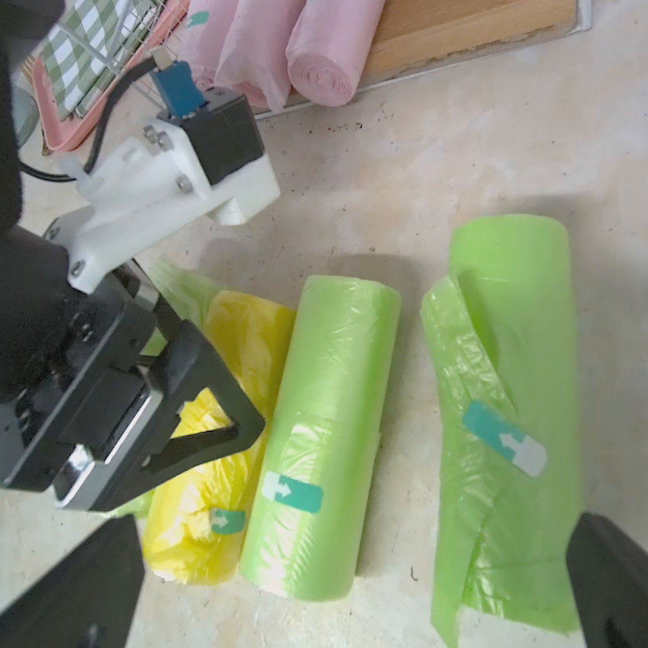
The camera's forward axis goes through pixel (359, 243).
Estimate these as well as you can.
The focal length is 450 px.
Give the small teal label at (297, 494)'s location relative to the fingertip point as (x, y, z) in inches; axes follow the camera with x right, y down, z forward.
-1.0, 1.4, 3.6

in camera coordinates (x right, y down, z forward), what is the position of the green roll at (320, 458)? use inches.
-0.6, 2.9, 7.4

